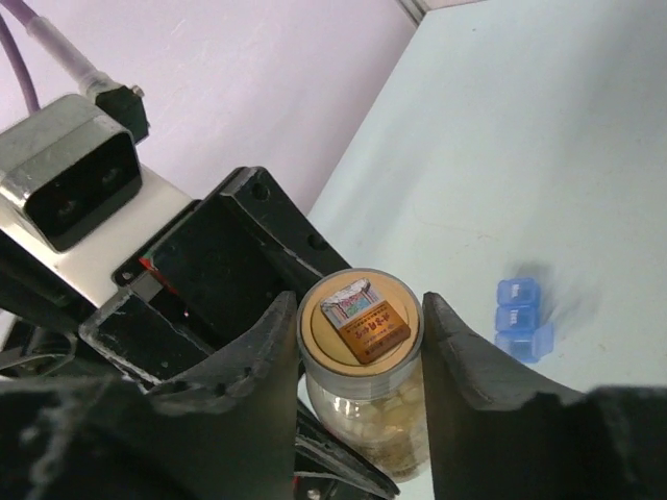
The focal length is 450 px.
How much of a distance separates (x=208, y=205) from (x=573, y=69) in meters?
0.549

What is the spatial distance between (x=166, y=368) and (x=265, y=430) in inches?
4.13

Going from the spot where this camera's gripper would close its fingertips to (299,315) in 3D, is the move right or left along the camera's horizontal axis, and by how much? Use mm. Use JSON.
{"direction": "left", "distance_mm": 20}

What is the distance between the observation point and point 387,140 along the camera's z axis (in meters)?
0.761

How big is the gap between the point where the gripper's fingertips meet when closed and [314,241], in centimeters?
5.9

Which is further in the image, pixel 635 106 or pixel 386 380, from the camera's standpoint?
pixel 635 106

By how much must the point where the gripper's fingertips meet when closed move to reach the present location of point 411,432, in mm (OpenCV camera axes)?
(16, 44, 0)

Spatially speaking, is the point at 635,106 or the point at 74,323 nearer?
the point at 74,323

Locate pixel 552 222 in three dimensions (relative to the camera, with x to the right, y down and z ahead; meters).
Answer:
(0.243, -0.031, 0.478)

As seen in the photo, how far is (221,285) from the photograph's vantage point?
19.5 centimetres

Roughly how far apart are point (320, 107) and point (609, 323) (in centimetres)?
62.3

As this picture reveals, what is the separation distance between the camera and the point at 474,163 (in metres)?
0.597

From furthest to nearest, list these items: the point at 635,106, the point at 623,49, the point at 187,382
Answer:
1. the point at 623,49
2. the point at 635,106
3. the point at 187,382

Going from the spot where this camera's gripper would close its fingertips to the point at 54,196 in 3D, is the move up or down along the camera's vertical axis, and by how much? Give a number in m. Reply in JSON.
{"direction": "up", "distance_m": 0.035}

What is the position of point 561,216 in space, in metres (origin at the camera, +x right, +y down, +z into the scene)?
(0.250, -0.037, 0.474)

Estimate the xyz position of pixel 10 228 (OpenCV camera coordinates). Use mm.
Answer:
(-113, -7, 165)

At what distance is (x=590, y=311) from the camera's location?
0.410m

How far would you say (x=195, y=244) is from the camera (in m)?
0.187

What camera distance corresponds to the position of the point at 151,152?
70.8cm

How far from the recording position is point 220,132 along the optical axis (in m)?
0.755

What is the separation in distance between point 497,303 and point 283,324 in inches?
16.51

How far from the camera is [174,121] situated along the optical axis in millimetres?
713

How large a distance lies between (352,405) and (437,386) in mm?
46

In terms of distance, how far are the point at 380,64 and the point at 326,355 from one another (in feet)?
2.847

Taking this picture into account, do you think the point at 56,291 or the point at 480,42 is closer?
the point at 56,291

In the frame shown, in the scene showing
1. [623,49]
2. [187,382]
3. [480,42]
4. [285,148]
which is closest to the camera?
[187,382]

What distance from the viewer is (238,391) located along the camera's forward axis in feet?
0.241
